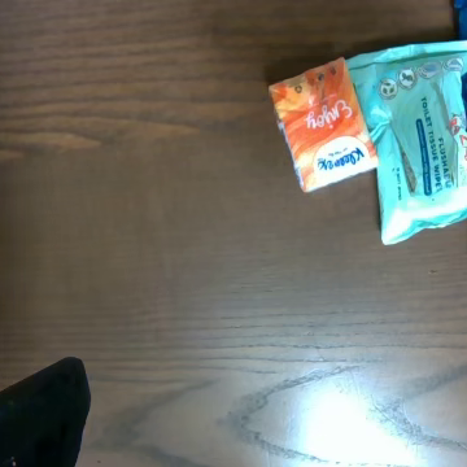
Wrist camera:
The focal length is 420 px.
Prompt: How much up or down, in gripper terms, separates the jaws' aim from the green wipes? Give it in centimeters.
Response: up: 1.0

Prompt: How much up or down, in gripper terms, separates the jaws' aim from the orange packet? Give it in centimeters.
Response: up: 1.6

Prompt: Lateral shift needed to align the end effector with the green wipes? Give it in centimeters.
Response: right: 8.7

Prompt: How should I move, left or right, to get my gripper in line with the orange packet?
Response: right

